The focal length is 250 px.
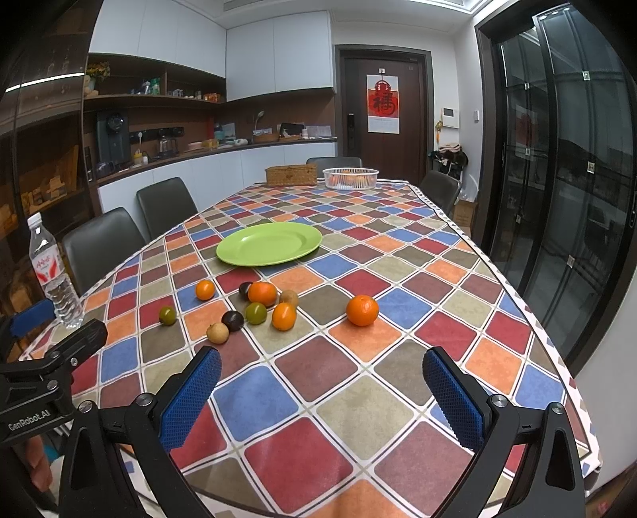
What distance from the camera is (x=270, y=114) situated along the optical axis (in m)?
2.016

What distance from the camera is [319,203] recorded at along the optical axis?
0.811m

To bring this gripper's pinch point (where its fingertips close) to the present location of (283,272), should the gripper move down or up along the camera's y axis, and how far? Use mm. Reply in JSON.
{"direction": "up", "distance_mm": 40}

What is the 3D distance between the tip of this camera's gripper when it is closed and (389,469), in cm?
12.7

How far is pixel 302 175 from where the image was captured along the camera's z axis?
1.110m

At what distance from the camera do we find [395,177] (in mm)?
2390

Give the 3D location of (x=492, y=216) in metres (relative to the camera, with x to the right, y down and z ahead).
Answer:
(1.414, -0.482, 1.641)

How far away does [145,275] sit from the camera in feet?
1.386

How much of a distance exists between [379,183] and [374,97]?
5.223 ft

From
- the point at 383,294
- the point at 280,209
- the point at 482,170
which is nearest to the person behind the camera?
the point at 383,294

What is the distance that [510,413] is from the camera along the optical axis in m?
0.052

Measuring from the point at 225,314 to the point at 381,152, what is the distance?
2.497 meters

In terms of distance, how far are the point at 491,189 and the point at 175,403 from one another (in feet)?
7.098

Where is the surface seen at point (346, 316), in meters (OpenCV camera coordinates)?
(0.030, 0.053, 0.309)

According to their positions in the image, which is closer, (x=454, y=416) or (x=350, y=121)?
(x=454, y=416)

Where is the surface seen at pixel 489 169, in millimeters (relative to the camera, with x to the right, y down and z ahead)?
(1327, -835, 1479)

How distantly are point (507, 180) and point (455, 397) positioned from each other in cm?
206.0

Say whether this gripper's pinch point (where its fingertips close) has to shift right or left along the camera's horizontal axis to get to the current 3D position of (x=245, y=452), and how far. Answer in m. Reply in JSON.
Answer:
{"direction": "left", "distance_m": 0.065}

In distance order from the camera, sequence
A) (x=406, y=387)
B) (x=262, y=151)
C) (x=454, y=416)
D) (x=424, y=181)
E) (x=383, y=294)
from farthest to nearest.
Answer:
(x=262, y=151)
(x=424, y=181)
(x=383, y=294)
(x=406, y=387)
(x=454, y=416)

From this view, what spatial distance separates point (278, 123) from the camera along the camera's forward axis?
6.775ft

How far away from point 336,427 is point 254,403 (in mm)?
78

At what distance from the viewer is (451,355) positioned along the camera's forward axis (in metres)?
0.239

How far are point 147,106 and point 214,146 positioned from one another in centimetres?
90.1

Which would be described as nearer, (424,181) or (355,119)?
(424,181)

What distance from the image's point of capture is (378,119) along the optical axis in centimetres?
210.0

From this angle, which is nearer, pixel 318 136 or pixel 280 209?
pixel 280 209

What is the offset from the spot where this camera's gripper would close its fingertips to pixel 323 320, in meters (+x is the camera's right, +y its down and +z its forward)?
(0.000, 0.021, 0.174)
